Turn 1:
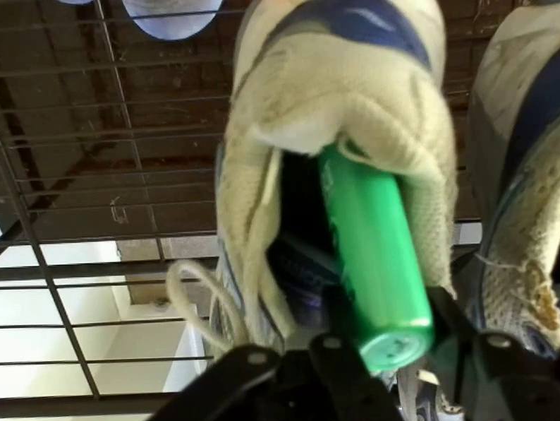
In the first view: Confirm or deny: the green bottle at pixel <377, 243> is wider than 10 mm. Yes
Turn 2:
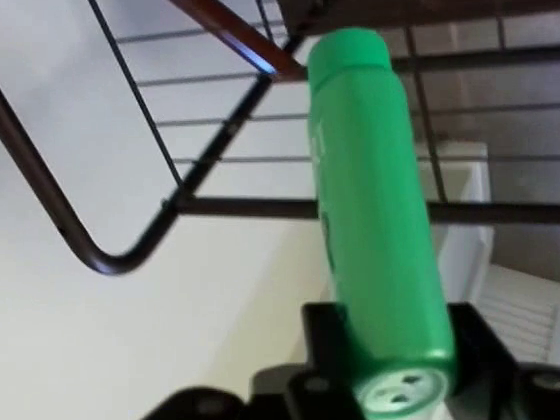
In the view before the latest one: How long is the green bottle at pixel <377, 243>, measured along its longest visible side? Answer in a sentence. Along its longest axis, the green bottle at pixel <377, 243> measures 65 mm.
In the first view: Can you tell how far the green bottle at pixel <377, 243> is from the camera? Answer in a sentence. The green bottle at pixel <377, 243> is at a depth of 152 mm.
